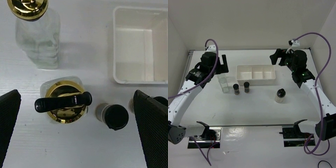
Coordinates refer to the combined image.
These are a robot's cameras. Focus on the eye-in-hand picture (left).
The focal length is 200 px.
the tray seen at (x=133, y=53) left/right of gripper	Right.
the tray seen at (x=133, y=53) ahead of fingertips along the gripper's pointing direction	23.1 cm.
